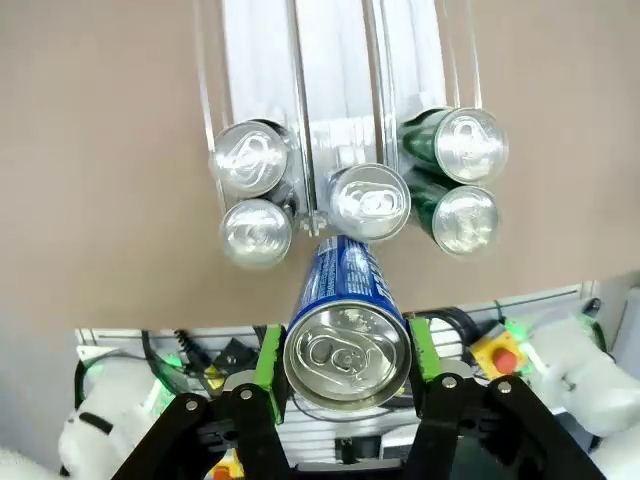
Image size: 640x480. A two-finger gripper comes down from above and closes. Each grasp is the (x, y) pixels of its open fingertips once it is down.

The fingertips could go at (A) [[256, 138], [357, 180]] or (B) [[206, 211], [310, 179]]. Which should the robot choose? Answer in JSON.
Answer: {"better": "B", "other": "finger_hits_object"}

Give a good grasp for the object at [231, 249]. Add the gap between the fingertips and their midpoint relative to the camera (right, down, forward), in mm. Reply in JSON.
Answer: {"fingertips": [[219, 193], [303, 187]], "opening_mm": 66, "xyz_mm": [-45, -42, 275]}

